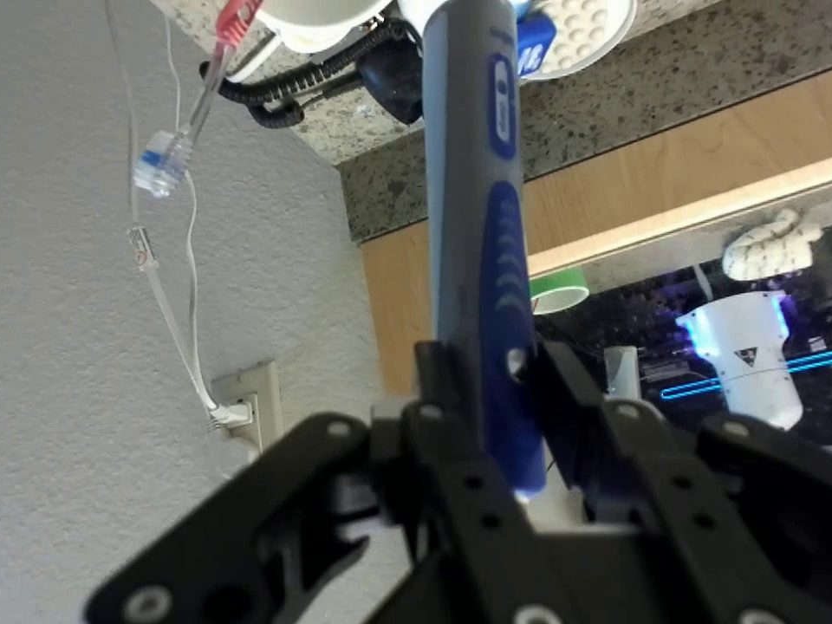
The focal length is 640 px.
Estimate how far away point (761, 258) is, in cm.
84.5
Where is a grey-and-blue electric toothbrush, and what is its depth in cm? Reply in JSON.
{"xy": [467, 191], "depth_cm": 16.3}
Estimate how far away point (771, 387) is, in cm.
112.0
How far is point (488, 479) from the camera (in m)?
0.098
